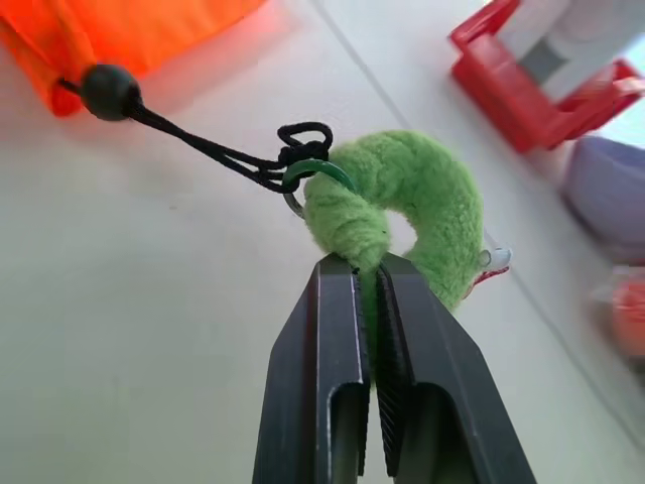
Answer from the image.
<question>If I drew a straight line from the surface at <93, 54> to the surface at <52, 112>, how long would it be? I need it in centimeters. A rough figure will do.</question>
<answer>3 cm</answer>
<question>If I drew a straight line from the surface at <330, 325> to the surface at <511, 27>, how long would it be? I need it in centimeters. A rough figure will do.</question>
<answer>34 cm</answer>
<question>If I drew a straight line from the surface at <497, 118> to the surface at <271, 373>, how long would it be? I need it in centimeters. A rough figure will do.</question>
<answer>34 cm</answer>
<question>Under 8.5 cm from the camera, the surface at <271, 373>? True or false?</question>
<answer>True</answer>
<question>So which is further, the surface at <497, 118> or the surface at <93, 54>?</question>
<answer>The surface at <497, 118></answer>
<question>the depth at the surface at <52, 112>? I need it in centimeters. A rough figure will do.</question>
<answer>15 cm</answer>
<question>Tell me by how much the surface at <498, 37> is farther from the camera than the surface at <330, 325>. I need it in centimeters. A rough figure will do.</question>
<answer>26 cm</answer>
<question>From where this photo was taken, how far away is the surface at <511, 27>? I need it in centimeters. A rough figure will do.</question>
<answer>31 cm</answer>
